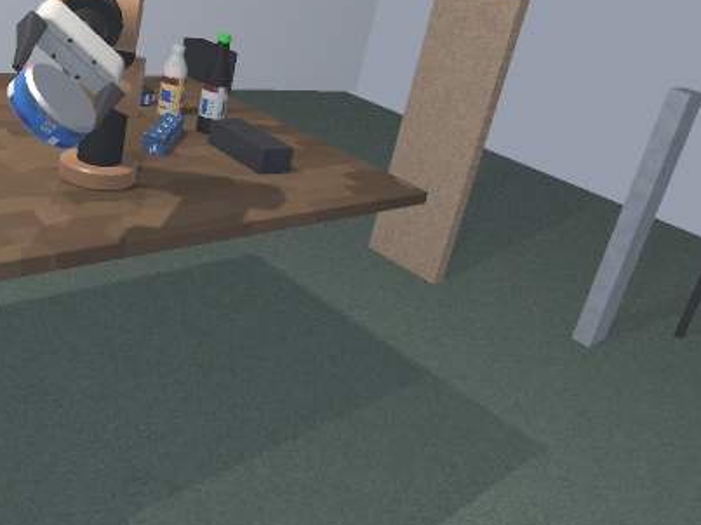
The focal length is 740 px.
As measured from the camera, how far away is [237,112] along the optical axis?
6.287ft

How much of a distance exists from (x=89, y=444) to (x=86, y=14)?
144.0 centimetres

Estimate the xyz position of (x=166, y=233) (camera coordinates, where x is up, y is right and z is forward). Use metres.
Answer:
(0.045, -0.290, 1.145)

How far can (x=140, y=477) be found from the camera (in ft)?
6.312

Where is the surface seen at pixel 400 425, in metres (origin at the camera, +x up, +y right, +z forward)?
(-0.514, 0.157, 2.416)

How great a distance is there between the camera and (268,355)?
8.476 ft

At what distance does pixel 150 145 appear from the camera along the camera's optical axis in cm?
146.1

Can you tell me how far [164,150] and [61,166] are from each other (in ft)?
0.924

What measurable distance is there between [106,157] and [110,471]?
1008 mm

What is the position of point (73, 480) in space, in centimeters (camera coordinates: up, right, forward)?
(-54.6, -69.4, 185.5)

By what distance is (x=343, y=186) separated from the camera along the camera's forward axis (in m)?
1.558

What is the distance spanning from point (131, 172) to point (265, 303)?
66.06 inches

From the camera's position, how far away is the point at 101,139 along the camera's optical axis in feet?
3.997

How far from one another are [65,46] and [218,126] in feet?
2.650

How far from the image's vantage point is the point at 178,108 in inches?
68.45

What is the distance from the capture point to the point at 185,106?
6.055 ft

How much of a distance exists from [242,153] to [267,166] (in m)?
0.068

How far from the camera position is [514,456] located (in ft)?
7.938
